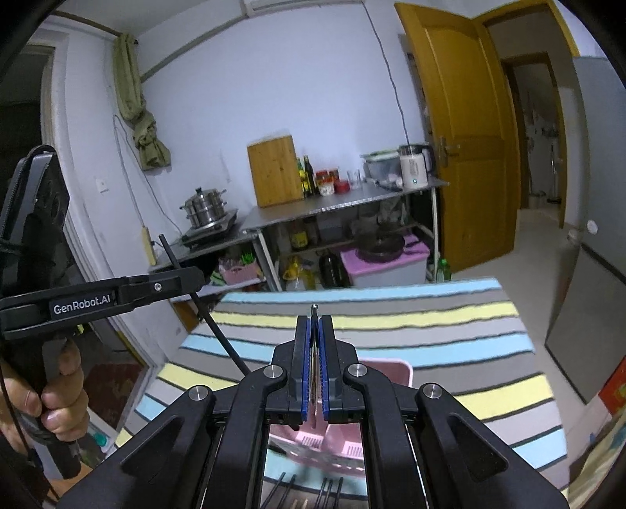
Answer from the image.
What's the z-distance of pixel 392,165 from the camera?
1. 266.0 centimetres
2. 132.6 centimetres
2
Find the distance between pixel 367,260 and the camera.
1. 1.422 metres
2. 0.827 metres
1
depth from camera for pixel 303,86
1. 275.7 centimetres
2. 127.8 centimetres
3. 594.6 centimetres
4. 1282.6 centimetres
2
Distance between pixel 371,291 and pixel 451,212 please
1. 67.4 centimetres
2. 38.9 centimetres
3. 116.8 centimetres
3
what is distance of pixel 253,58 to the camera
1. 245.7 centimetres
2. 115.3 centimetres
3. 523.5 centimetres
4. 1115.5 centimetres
2
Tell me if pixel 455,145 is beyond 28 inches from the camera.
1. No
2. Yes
2
